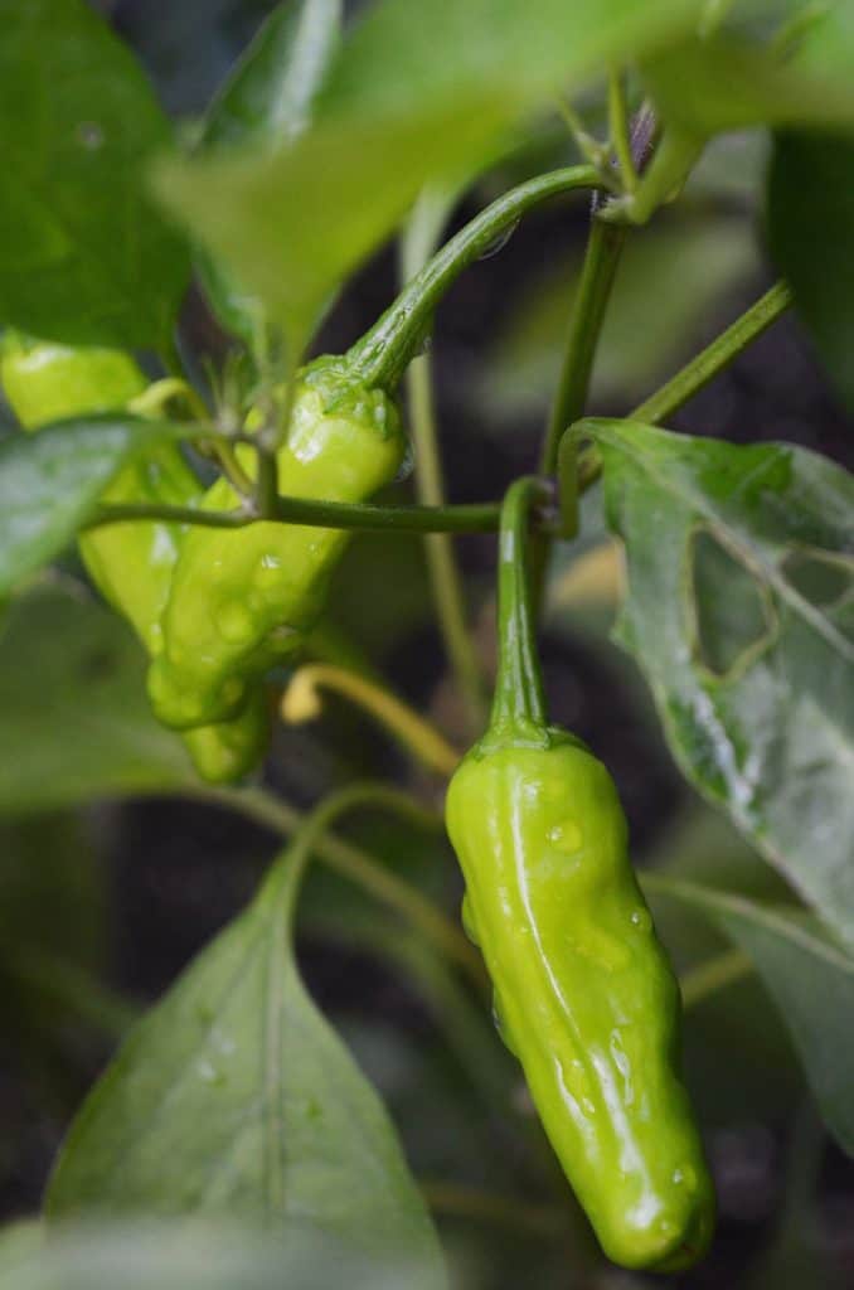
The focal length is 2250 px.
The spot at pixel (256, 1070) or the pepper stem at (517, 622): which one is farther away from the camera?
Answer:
the spot at pixel (256, 1070)
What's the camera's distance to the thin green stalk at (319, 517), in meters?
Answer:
0.274 m
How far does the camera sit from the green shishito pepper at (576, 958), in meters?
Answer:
0.284 m
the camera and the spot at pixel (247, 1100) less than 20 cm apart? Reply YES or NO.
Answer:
NO
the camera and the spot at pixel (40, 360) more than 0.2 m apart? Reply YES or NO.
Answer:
YES
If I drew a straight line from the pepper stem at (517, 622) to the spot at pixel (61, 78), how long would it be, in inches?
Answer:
3.5 in
